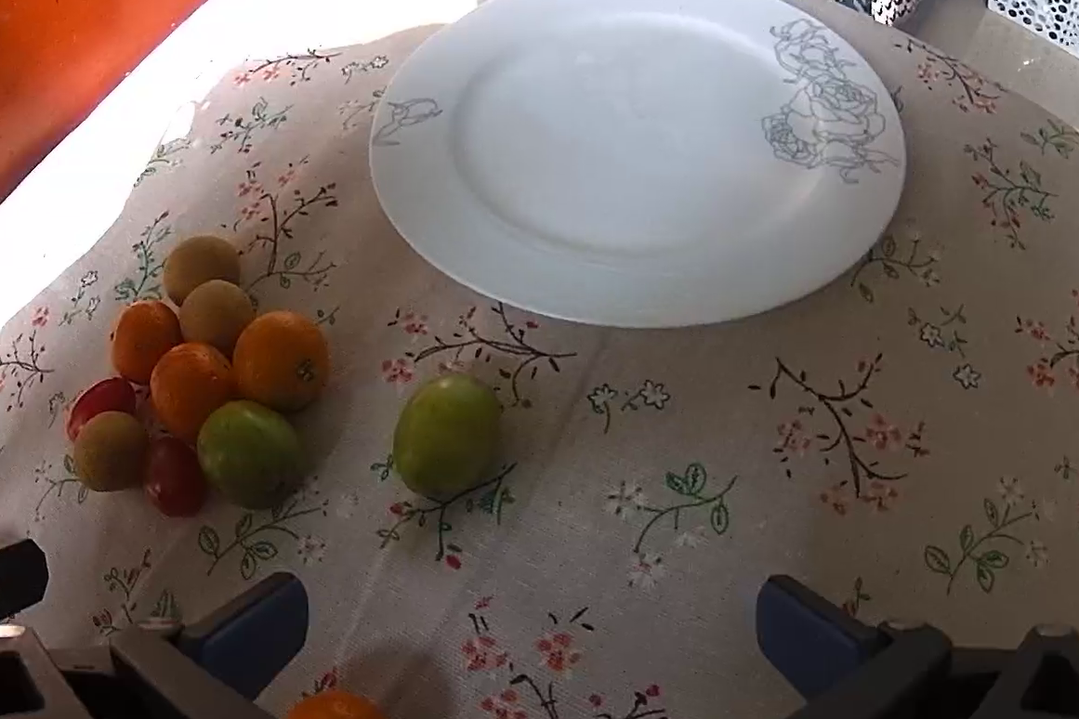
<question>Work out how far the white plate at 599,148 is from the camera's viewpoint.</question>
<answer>24.2 centimetres</answer>
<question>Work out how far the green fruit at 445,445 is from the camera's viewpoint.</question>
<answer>18.0 centimetres</answer>
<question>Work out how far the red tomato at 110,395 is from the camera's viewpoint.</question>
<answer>20.8 centimetres</answer>
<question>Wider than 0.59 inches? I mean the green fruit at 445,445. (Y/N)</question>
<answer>Y</answer>
